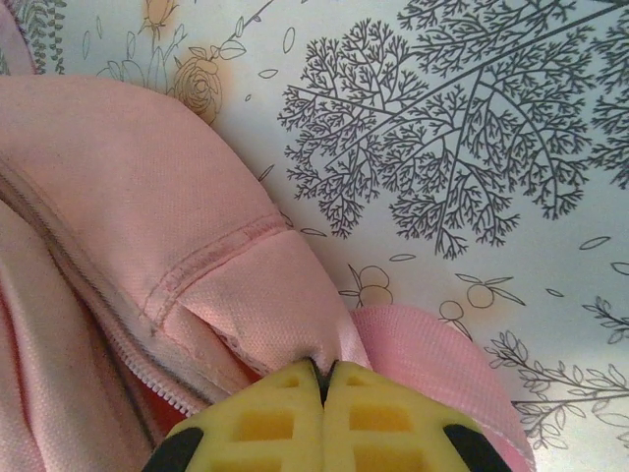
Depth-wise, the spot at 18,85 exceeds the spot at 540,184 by 2.9 cm.
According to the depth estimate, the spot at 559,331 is 9.2 cm from the camera.
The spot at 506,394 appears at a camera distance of 10.1 cm.
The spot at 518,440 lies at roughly 9.7 cm from the camera.
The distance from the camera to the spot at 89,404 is 9.3 cm.
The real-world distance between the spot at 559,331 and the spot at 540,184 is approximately 3.6 cm.
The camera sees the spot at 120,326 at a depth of 9.6 cm.
